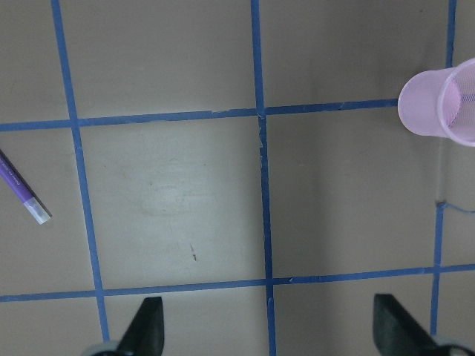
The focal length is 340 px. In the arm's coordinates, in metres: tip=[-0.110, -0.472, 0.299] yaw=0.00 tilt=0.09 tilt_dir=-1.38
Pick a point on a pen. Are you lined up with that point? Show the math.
Pen: pixel (9, 174)
Spot straight below the gripper: (244, 178)
Error right in the image ≈ -0.308 m
Error up in the image ≈ 0.009 m
Image right, in the arm's axes = (cos(yaw), sin(yaw)) = (cos(0.00), sin(0.00)) = (1.000, 0.000)
Image up, in the arm's axes = (-sin(yaw), cos(yaw)) = (0.000, 1.000)
Move = error right · image right + error up · image up = -0.308 · (1.000, 0.000) + 0.009 · (0.000, 1.000) = (-0.308, 0.009) m
Target = tip + move = (-0.110, -0.472) + (-0.308, 0.009) = (-0.418, -0.463) m
Length of the move = √((-0.308)² + 0.009²) = 0.308 m
Lined up (within 0.02 m)? 0.308 ≥ 0.02, so no
